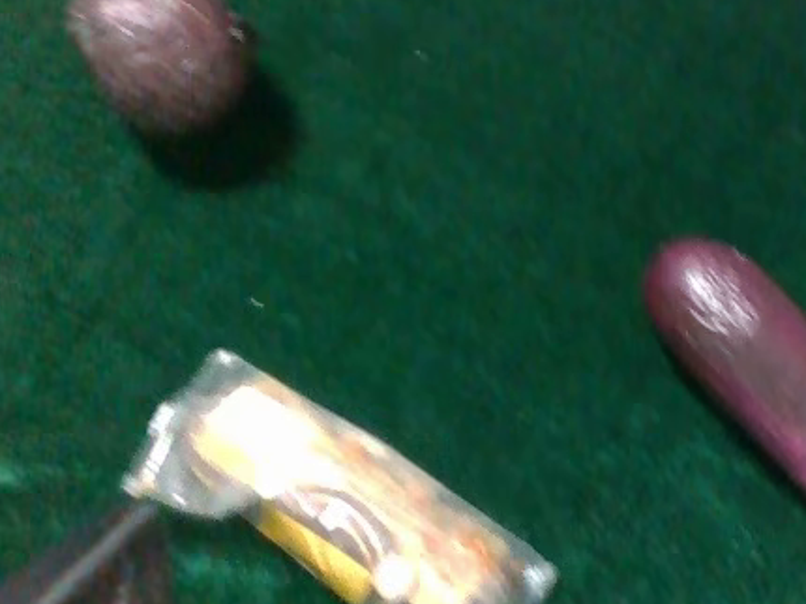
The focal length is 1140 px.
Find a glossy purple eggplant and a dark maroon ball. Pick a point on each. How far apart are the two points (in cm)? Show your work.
Glossy purple eggplant: at (730, 325), depth ~ 37.8 cm
Dark maroon ball: at (160, 38), depth ~ 37.3 cm
Gap in the image plane ~ 20.8 cm
Depth gap = 37.8 - 37.3 = 0.5 cm
Distance = sqrt(gap in the image plane**2 + depth gap**2) = sqrt(20.8**2 + 0.5**2) = 20.8 cm
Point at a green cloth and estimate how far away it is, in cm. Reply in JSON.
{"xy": [546, 66], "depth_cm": 45.5}
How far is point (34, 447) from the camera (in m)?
0.37
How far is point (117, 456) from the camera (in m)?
0.37
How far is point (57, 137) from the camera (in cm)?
41.4
